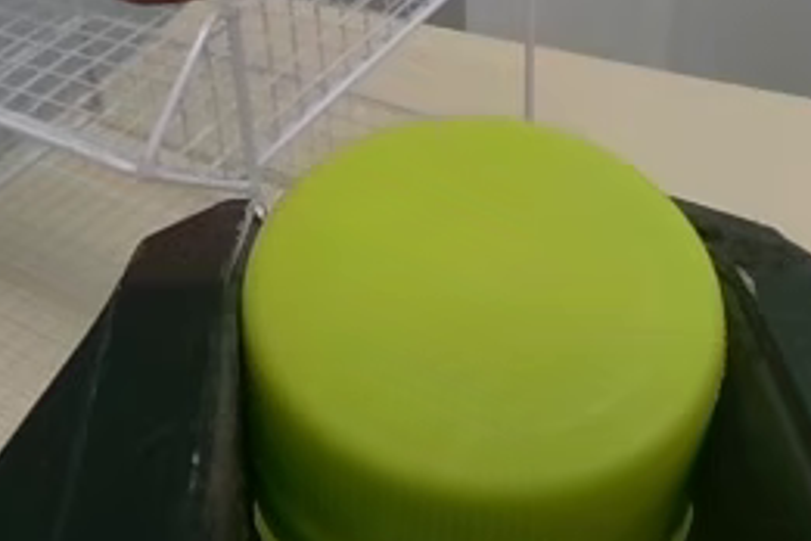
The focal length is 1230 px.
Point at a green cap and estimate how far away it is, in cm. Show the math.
Position in the image: (483, 309)
Edge pixels: (253, 387), (719, 387)
Span in the image = 719 - 253 = 466 px
Physical span ≈ 2.8 cm
Distance = focal length × physical span / span in the image = 1230 × 2.8 / 466 = 7.4 cm
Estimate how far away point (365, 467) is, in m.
0.070
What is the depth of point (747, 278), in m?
0.078
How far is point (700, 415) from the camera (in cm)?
7.2
